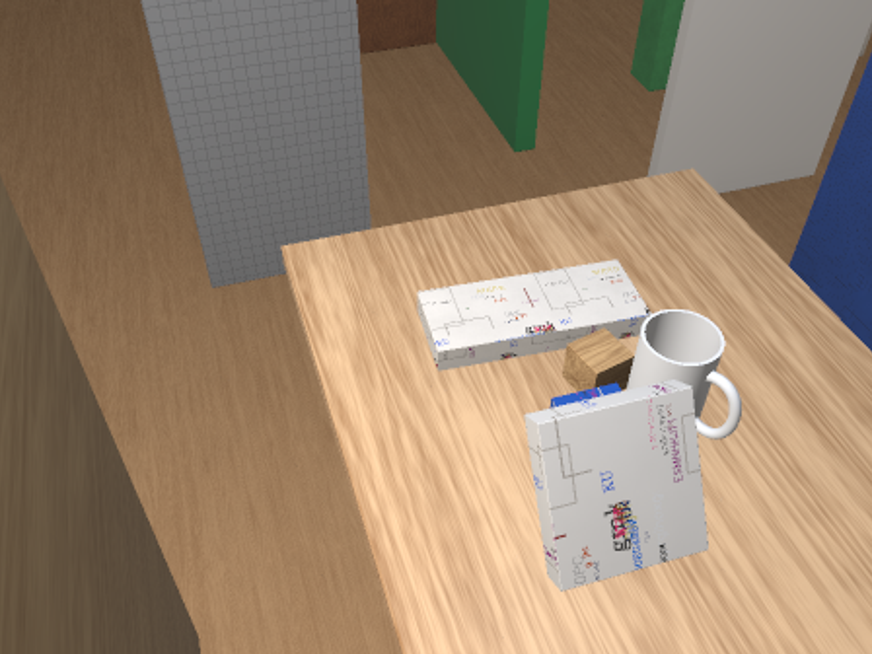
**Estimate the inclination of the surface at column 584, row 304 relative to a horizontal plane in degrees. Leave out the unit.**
0

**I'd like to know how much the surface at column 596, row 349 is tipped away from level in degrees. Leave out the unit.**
0

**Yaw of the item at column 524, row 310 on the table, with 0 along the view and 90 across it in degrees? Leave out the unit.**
76

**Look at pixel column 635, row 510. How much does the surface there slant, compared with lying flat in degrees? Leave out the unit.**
56

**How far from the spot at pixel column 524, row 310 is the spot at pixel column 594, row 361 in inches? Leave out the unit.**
4

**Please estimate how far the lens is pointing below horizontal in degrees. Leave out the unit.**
43

